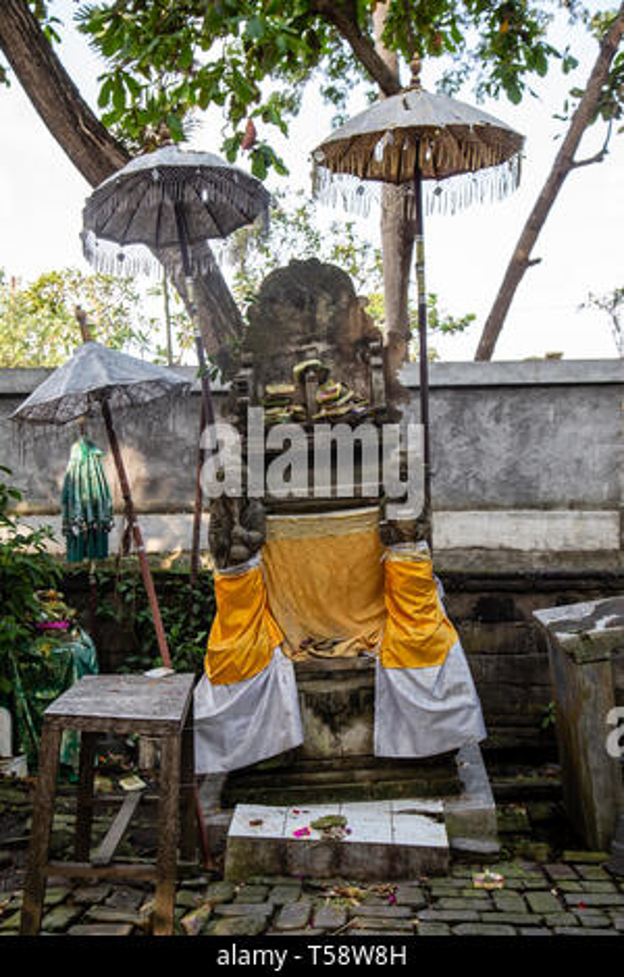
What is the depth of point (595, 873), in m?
4.03
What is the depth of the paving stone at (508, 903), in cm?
365.2
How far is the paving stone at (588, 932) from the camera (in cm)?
334.8
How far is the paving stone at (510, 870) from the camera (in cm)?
406.6
